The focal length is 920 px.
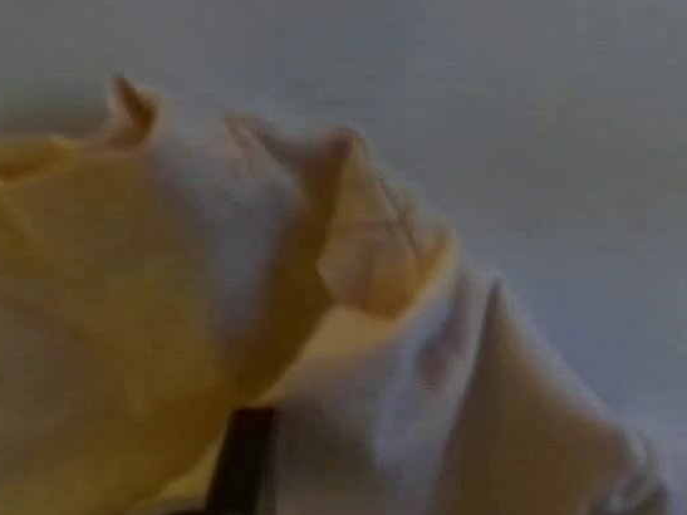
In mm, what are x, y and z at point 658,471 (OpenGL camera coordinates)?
(68, -47, -197)

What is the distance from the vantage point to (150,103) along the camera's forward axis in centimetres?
16.9

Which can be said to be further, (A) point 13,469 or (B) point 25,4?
(A) point 13,469

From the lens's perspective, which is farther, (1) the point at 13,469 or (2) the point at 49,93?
(1) the point at 13,469

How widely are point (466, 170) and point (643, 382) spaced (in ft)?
0.207

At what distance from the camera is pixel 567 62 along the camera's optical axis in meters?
0.169

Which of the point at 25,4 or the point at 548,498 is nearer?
the point at 25,4

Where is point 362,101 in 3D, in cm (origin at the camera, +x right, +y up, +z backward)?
(0.3, 2.9, -17.1)

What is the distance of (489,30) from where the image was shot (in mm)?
166

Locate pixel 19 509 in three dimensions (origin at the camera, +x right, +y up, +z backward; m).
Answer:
(-0.071, -0.055, -0.199)

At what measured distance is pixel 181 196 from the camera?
0.563 ft

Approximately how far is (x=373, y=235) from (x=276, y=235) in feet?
0.062

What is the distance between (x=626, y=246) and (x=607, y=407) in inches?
1.49

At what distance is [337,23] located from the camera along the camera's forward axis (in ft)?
0.544

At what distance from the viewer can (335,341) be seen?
0.559 ft

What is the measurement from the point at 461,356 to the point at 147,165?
7.0 centimetres

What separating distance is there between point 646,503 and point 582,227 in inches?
2.55

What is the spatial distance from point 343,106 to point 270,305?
0.042m

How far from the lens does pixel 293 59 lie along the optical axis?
0.168 metres

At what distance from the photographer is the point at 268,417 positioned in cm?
14.8

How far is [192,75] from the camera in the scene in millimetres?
169
